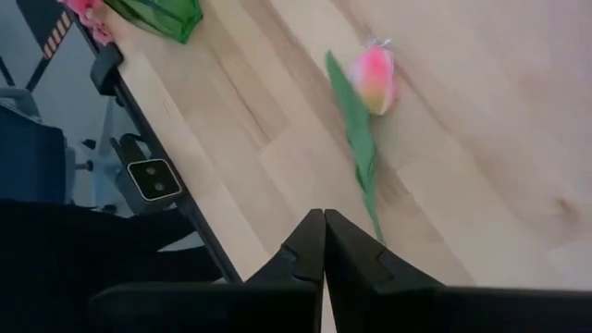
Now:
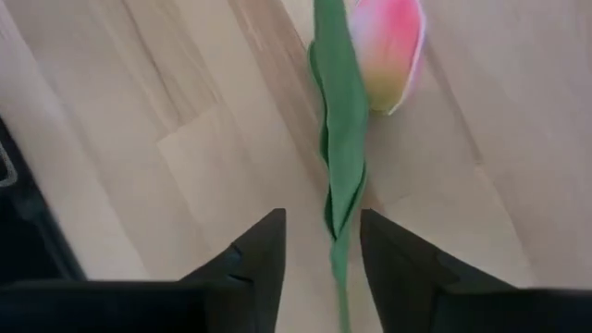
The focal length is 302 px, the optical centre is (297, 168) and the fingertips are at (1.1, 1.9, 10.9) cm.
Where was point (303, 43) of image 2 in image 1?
[330, 81]
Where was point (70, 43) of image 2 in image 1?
[203, 105]
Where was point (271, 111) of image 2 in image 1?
[318, 124]
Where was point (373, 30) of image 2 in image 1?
[362, 72]
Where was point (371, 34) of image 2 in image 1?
[361, 74]
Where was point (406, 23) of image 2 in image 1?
[380, 66]
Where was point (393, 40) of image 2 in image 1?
[374, 76]
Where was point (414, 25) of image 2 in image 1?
[385, 65]
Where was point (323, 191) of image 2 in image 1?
[353, 164]
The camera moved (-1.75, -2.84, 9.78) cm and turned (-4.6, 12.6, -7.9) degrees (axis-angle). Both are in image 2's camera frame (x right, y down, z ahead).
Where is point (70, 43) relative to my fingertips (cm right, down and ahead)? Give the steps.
Match in image 1: (203, 105)
Lens distortion: small
Without the rotation = (203, 105) rotated by (4.6, -12.6, 7.9) degrees = (133, 53)
Parallax in x = 133 − 70 = 63 px
Pixels from centre = 133 − 297 = -164 px
Depth = (focal length × move right − pixels from centre × move ahead) ÷ parallax = (302 × (-1.75) − (-164) × 9.78) ÷ 63 = (-528.5 − (-1603.92)) ÷ 63 = 1075.42 ÷ 63 = 17.1 cm
Right of the camera ≈ -13.0 cm
Down from the camera ≈ -7.2 cm
From the fingertips = (right, down, depth) − fingertips = (-13.0, -7.2, 17.1) − (1.1, 1.9, 10.9) = (-14.1, -9.1, 6.2) cm
Would the fingertips close on that exact spot? no
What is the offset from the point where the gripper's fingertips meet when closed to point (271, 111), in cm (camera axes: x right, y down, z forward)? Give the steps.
Match in image 1: (318, 124)
Lens distortion: small, but the parallax is too slight for a reliable depth
Estimated depth ≈ 14.8 cm
Right of the camera = (x − centre x) × depth ÷ focal length = (271 − 297) × 14.8 ÷ 302 = -1.3 cm
Down from the camera = (y − centre y) × depth ÷ focal length = (111 − 168) × 14.8 ÷ 302 = -2.8 cm
From the fingertips = (right, down, depth) − fingertips = (-1.3, -2.8, 14.8) − (1.1, 1.9, 10.9) = (-2.4, -4.7, 3.9) cm
Would the fingertips close on that exact spot? no
